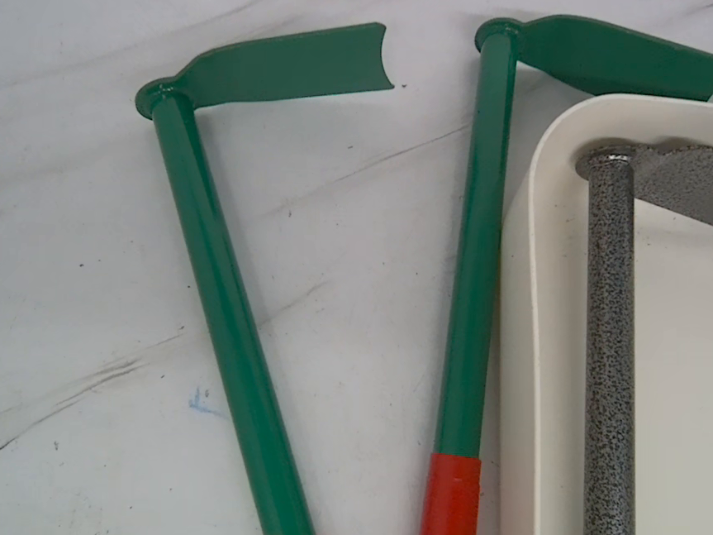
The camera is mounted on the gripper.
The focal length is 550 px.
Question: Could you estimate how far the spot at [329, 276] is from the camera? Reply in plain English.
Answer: Looks like 11.7 inches.

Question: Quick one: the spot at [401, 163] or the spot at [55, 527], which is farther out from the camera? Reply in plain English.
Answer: Farther: the spot at [401, 163]

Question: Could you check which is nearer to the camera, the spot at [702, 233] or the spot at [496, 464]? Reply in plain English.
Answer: The spot at [496, 464] sits closer.

